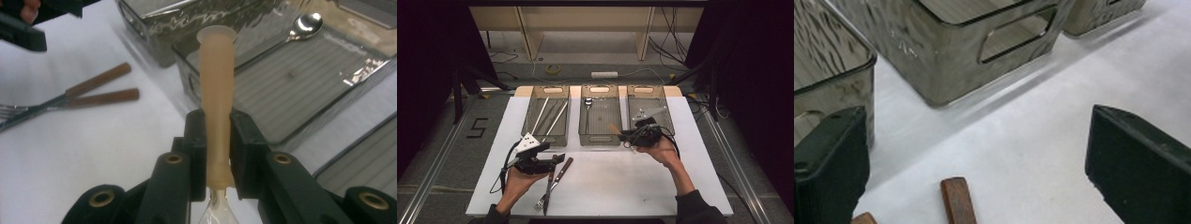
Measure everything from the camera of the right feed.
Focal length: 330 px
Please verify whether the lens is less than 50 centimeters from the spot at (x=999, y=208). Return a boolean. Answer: True
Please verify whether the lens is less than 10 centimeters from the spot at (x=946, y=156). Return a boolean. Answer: False
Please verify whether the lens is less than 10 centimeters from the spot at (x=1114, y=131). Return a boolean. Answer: True
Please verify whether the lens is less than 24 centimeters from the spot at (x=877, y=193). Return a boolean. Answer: True
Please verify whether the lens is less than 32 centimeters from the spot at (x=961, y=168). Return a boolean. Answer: True
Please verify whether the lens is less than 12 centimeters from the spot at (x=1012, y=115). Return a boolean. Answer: False
